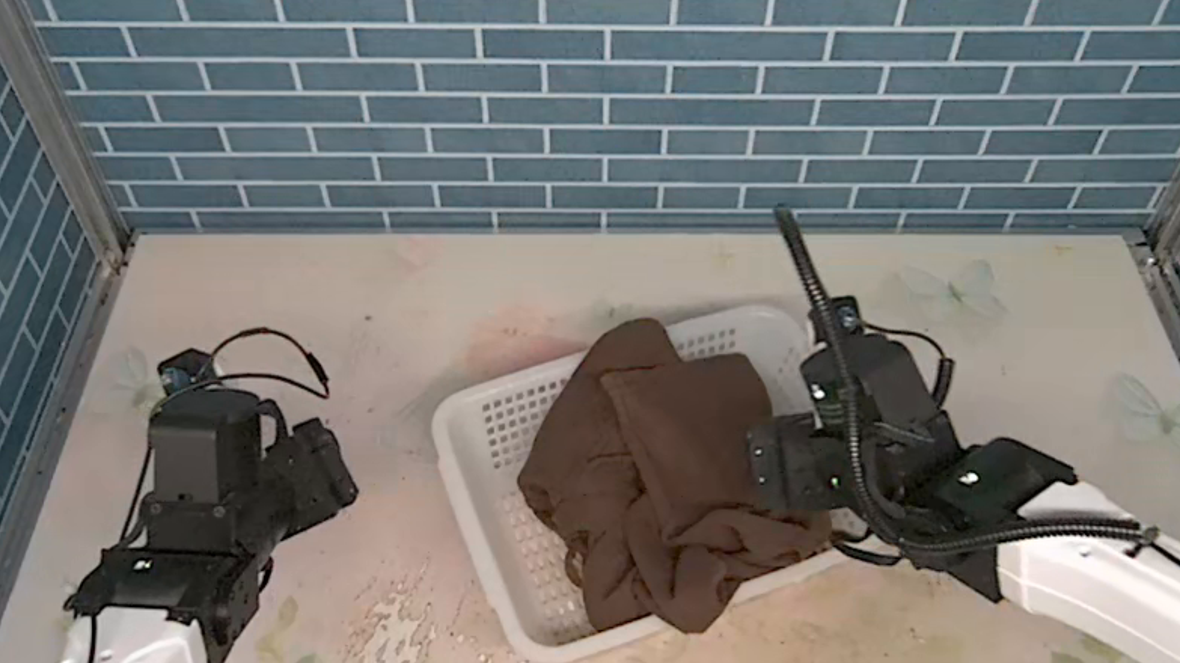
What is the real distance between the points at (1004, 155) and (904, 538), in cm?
69.4
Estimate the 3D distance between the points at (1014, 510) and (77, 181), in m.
1.021
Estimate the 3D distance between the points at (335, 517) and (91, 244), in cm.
64.5
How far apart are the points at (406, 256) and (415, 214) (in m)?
0.065
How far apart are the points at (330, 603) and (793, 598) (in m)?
0.401
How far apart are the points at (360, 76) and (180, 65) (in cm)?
17.8
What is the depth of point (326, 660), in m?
0.921
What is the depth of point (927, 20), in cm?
106.2
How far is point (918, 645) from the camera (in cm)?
93.3
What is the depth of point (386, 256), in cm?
123.0
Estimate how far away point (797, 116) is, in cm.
114.7
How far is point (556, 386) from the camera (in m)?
0.991
